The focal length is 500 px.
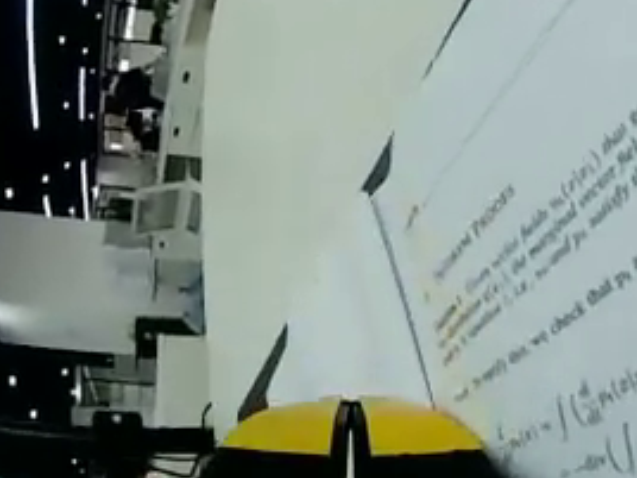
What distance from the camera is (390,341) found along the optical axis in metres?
0.130

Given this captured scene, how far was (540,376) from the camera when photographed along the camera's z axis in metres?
0.077

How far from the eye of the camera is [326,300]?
184 millimetres

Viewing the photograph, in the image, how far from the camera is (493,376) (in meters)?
0.089

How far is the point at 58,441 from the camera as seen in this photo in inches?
19.04

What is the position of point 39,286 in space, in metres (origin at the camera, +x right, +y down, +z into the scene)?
(-2.454, 0.473, 3.931)

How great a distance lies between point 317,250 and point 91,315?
4.262m

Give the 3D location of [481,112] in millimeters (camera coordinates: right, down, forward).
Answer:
(33, -25, 96)

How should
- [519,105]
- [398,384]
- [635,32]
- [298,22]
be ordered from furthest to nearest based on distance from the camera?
[298,22] → [398,384] → [519,105] → [635,32]

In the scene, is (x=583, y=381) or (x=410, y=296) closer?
(x=583, y=381)

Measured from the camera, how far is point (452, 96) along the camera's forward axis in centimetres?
10.7

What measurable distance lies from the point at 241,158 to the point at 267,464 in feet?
1.174

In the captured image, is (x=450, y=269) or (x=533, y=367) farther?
(x=450, y=269)

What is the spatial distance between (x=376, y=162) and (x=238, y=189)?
0.271m

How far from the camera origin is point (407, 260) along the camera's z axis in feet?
0.405

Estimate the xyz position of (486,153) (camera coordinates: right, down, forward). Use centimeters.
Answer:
(3.3, -1.6, 9.4)

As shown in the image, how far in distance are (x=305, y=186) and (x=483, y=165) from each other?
0.148m

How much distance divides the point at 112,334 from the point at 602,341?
4.611 metres

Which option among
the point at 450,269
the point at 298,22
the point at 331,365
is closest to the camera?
the point at 450,269

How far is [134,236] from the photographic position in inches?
137.52

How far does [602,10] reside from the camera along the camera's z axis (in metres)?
0.064

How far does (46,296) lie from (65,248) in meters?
0.478

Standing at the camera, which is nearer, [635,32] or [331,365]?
[635,32]
